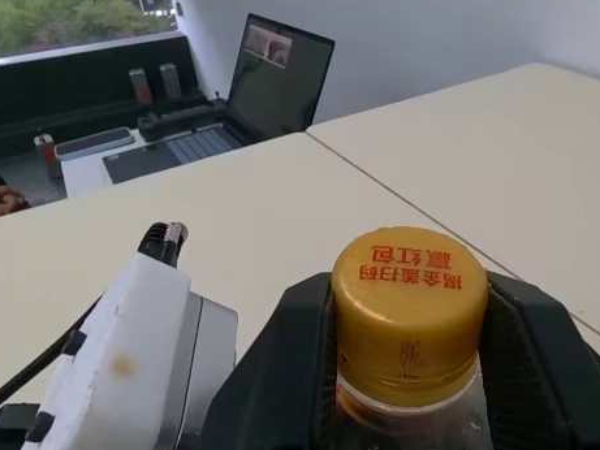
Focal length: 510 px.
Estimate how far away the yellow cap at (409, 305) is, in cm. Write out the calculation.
True size ≈ 3.2 cm
Opposite edges: (409, 228), (409, 405)
Size in the image = 405 − 228 = 177 px
Depth = focal length × true size / size in the image = 510 × 3.2 / 177 = 9.2 cm
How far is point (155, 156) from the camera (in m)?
0.95
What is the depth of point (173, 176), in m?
0.55
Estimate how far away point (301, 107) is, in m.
0.86
